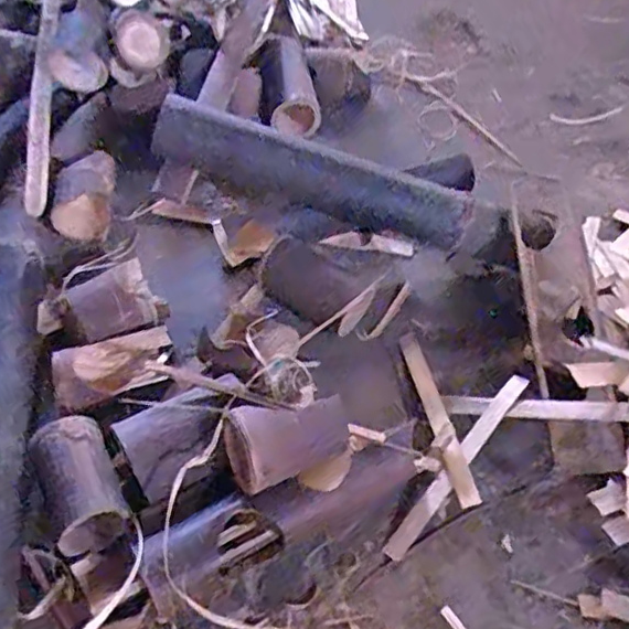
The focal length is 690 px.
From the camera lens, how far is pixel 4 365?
0.74 m

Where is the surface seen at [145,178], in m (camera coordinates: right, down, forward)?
(-0.214, -0.172, 0.873)

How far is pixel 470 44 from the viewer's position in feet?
3.90

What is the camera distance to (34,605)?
0.59 m

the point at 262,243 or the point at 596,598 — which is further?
the point at 262,243

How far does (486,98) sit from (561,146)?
0.15 meters

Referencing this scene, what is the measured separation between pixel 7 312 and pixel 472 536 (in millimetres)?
543

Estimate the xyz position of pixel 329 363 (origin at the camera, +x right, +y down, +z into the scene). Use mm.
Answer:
(17, 55, 770)

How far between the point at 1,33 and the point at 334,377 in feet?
2.66

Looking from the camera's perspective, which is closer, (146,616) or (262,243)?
(146,616)

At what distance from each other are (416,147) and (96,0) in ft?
1.66

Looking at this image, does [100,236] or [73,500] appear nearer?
[73,500]

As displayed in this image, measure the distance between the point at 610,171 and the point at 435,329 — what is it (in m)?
0.43

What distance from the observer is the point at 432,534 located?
660 mm

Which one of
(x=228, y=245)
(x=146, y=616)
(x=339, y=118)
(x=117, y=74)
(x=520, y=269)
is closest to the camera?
(x=146, y=616)

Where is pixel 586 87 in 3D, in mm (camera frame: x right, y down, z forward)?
(447, -373, 1136)

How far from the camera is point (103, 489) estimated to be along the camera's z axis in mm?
633

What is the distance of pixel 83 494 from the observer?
24.75 inches

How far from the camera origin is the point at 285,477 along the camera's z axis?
61.2 centimetres

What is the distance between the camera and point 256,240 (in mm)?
863

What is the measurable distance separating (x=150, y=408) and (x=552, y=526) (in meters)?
0.40

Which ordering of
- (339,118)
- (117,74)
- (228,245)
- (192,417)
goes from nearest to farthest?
(192,417) → (228,245) → (117,74) → (339,118)

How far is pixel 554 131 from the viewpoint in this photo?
1.07 m
